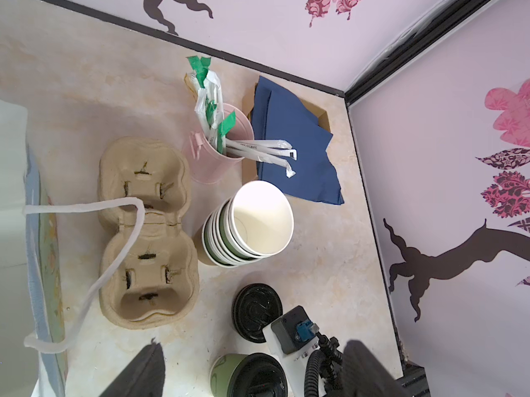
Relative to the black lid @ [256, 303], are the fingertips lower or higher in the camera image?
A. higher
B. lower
B
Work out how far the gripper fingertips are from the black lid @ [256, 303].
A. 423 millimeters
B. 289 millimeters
A
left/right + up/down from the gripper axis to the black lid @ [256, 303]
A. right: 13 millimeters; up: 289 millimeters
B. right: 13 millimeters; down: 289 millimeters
B
